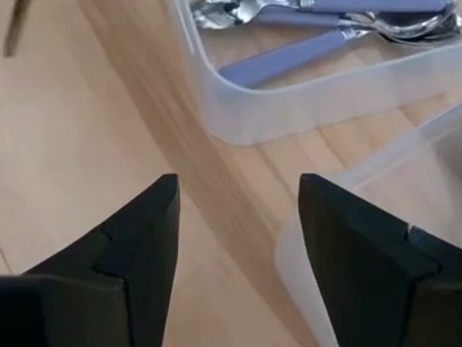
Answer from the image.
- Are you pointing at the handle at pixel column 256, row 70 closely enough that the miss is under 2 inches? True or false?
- True.
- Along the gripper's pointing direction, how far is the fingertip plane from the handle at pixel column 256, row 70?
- About 6 inches.
